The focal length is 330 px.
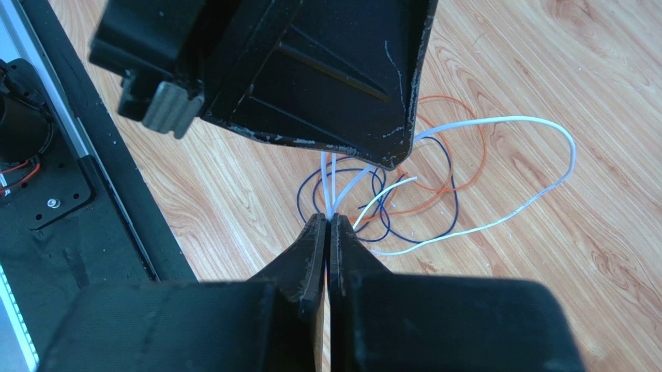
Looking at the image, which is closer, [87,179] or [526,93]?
[87,179]

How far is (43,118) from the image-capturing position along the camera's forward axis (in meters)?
0.351

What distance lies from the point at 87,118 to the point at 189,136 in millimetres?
122

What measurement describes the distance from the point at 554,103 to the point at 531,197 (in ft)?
0.398

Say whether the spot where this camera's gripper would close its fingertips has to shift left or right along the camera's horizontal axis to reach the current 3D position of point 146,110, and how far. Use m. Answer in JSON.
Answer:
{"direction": "left", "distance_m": 0.028}

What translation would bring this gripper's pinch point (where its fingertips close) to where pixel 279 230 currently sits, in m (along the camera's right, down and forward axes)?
(-0.049, 0.031, 0.200)

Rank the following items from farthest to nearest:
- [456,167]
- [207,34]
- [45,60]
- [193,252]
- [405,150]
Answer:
[45,60] → [456,167] → [193,252] → [405,150] → [207,34]

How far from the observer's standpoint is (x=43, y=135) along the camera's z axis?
0.348 meters

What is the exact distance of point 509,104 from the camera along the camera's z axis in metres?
0.387

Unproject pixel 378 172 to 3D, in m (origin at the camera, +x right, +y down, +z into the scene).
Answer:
(0.056, -0.014, 0.365)

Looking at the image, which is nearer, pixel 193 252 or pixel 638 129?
pixel 193 252

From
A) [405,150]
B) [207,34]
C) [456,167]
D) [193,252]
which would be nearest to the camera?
[207,34]

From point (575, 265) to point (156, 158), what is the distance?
0.461m

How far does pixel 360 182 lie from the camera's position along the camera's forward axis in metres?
0.363

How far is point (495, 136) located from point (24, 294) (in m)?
0.517

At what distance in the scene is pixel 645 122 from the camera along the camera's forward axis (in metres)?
0.383

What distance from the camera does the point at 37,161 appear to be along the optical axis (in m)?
0.350

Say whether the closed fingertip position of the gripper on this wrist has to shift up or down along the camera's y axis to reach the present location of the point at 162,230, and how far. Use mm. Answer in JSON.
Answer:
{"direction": "down", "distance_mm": 31}

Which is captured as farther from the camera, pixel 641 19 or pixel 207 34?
pixel 641 19

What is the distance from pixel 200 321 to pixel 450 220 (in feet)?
1.157

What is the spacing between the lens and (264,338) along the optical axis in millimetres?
37

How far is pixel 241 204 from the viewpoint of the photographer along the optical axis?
0.356 metres

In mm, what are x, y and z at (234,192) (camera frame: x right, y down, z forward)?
(-99, 8, 359)

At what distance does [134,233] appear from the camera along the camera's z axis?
349 millimetres

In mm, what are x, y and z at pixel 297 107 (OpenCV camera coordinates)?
(-8, -21, 92)

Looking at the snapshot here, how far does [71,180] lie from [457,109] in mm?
431

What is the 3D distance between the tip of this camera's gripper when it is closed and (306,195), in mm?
210
